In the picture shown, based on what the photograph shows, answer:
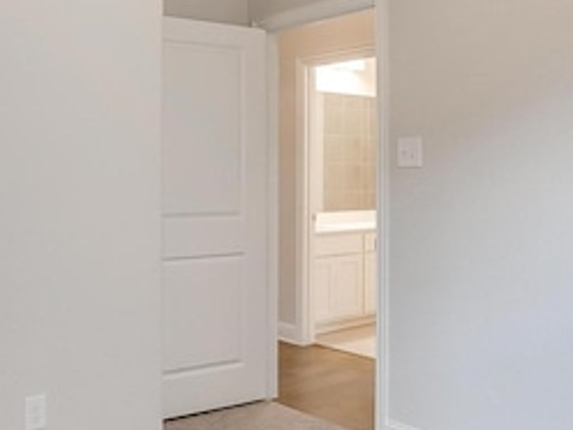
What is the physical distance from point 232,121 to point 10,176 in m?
1.50

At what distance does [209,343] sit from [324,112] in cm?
271

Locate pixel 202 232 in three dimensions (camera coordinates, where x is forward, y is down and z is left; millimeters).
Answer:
(3678, 85, 450)

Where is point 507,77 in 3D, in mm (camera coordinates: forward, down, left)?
(2835, -544, -852)

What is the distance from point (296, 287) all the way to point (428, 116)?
2.44m

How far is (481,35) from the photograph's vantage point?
2.91 metres

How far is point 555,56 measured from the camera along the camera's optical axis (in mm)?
2693

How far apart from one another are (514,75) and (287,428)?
1.95 meters

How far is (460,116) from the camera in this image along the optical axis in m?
2.99

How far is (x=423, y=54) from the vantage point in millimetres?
3114

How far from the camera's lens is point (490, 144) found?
290 centimetres

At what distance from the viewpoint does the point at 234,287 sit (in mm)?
3825

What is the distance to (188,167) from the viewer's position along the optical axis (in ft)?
11.8

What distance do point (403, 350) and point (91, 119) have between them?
1.71m

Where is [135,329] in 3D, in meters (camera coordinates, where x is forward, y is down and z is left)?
(2.90, 0.46, 0.63)

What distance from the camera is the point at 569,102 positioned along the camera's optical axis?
2664mm

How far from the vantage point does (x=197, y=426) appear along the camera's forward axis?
3.53 metres

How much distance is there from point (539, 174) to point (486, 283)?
49 centimetres
